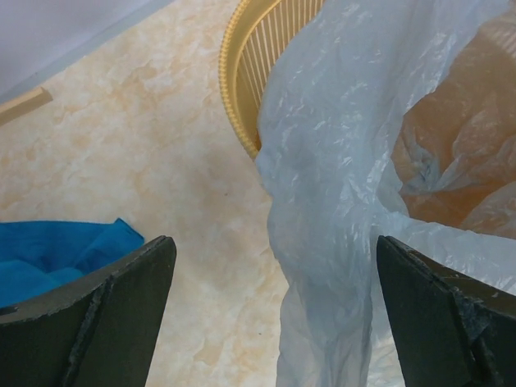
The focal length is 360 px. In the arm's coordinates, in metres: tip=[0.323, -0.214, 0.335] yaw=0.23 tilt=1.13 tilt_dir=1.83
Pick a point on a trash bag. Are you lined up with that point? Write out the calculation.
Trash bag: at (436, 125)
Where the gripper would land if lowered vertically: (275, 245)
Error right in the image ≈ 0.147 m
Error up in the image ≈ 0.135 m
Image right, in the arm's axes = (cos(yaw), sin(yaw)) = (cos(0.23), sin(0.23)) = (0.974, 0.228)
Image up, in the arm's axes = (-sin(yaw), cos(yaw)) = (-0.228, 0.974)
Move = error right · image right + error up · image up = 0.147 · (0.974, 0.228) + 0.135 · (-0.228, 0.974) = (0.112, 0.165) m
Target = tip + move = (0.323, -0.214) + (0.112, 0.165) = (0.435, -0.049) m
Length of the move = √(0.112² + 0.165²) = 0.199 m
Lined up (within 0.02 m)? 0.199 ≥ 0.02, so no
